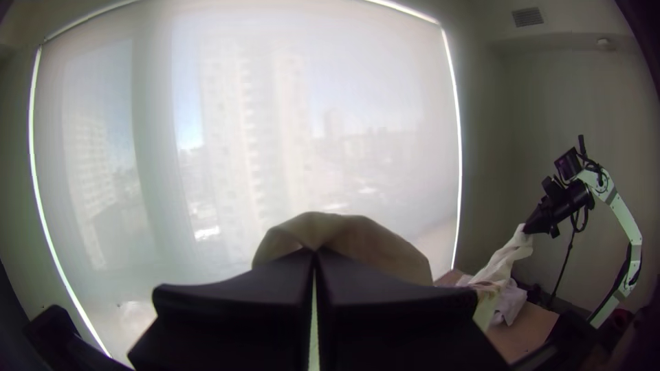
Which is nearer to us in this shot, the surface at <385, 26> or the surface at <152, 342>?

The surface at <152, 342>.

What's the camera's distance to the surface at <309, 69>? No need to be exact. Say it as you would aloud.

Seven hundred thirteen millimetres.

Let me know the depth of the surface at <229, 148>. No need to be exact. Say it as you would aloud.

Six hundred sixty-three millimetres.

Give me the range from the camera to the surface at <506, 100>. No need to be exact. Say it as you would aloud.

Eight hundred forty-three millimetres.

